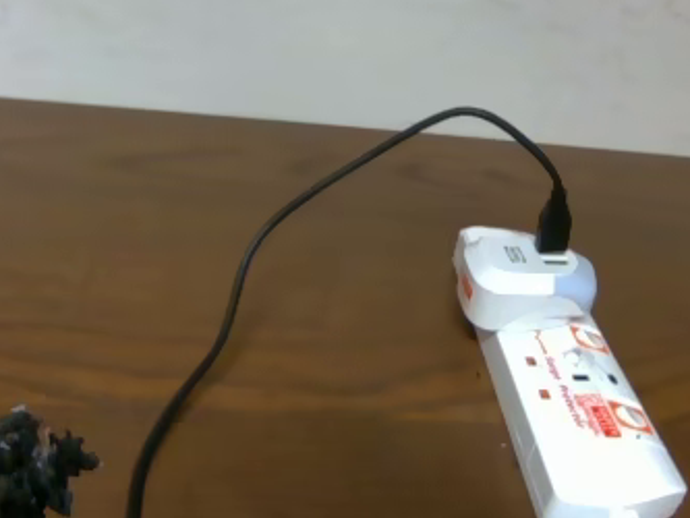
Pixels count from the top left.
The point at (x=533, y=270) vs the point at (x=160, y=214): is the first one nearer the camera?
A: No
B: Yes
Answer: B
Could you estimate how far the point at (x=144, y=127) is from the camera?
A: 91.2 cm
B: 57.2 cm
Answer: B
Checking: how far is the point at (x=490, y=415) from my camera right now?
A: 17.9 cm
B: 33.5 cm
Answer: B
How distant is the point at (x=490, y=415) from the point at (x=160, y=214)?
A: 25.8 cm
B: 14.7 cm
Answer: A
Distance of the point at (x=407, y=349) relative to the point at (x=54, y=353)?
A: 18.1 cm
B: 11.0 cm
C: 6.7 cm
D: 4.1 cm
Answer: A
